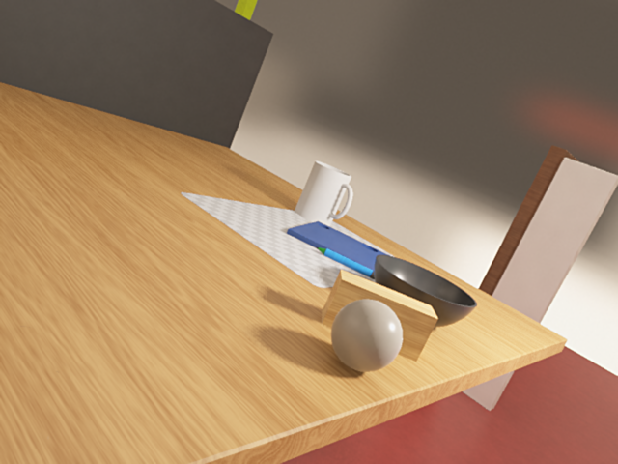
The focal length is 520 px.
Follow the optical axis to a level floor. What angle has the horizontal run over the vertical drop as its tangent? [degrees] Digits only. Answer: 78
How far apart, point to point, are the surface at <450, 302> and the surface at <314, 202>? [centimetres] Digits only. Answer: 47.1
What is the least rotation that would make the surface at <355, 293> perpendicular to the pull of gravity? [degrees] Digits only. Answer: 90
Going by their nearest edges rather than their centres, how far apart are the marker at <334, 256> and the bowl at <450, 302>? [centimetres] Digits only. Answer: 4.7
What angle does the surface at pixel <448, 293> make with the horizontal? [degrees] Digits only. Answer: 69
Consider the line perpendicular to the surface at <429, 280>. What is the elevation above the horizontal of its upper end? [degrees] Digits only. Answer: 19
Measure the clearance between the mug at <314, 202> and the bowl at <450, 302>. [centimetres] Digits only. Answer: 28.8
